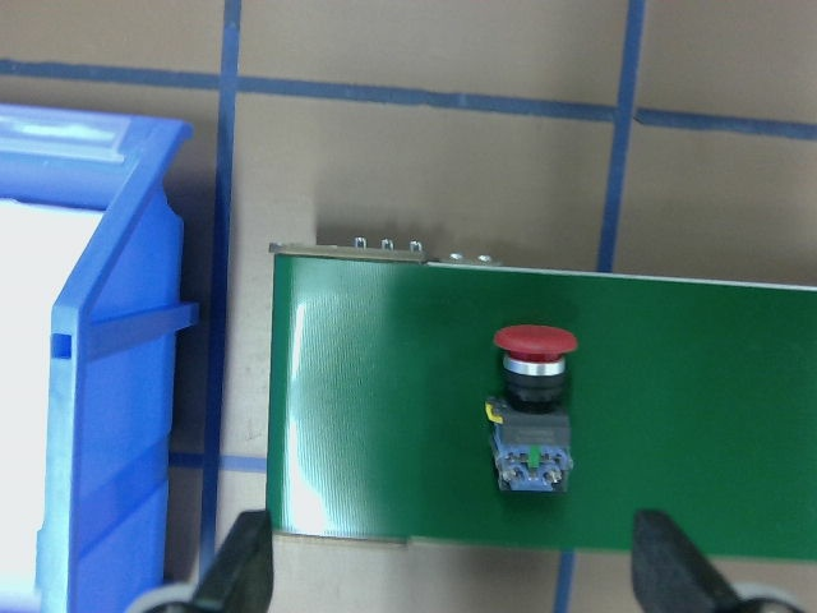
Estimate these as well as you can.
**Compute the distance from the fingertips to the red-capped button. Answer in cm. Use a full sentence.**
The red-capped button sits 14.3 centimeters from the gripper's fingertips.

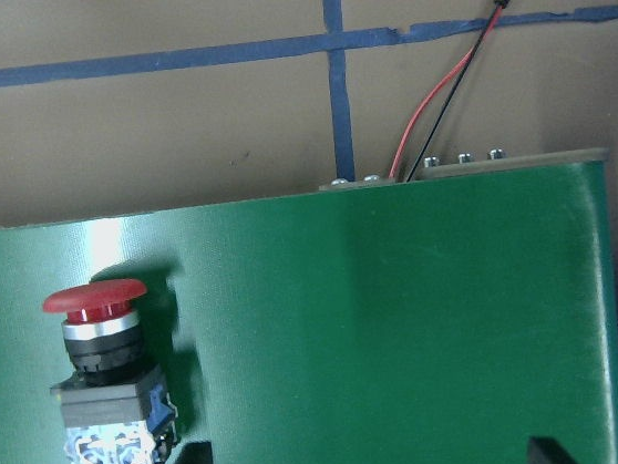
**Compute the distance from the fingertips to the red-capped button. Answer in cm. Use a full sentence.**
The red-capped button sits 12.5 centimeters from the gripper's fingertips.

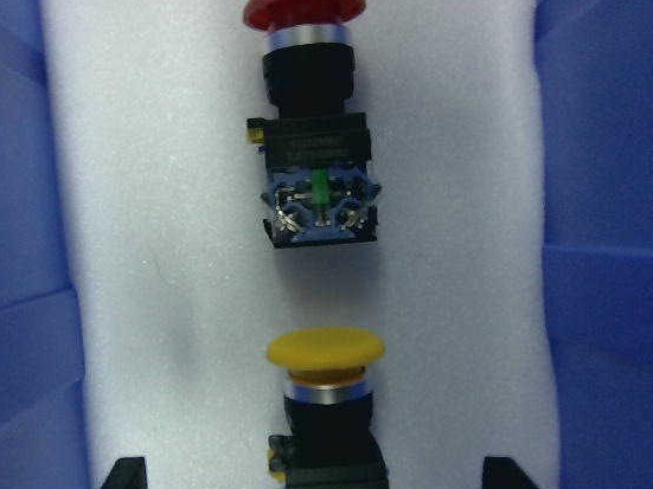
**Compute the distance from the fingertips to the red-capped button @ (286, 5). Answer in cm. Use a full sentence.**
The red-capped button @ (286, 5) sits 13.6 centimeters from the gripper's fingertips.

